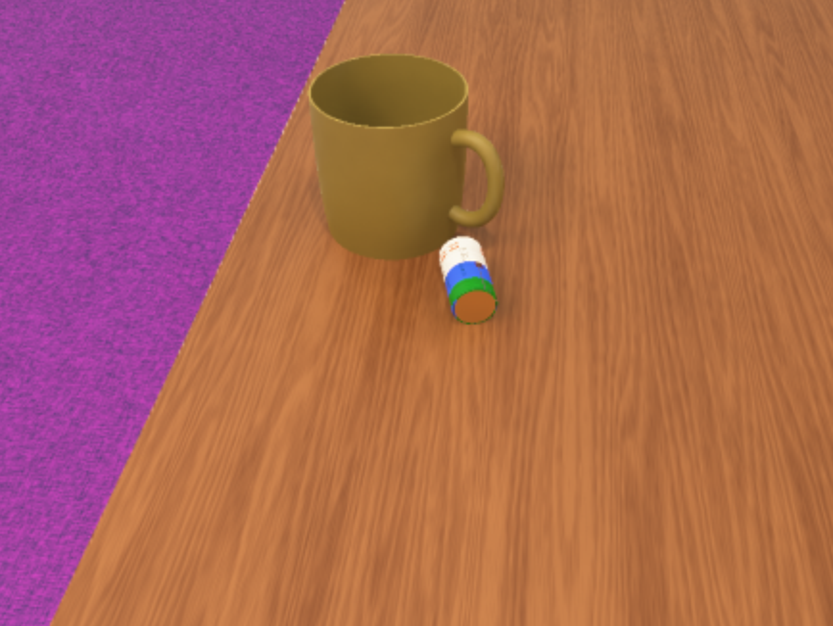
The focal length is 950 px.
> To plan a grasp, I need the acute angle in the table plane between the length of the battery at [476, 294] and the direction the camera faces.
6°
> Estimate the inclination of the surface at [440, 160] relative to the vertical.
1°
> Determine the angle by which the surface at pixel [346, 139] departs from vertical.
0°
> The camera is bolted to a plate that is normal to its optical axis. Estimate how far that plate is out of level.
50°
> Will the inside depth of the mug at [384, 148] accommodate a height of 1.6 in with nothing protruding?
Yes
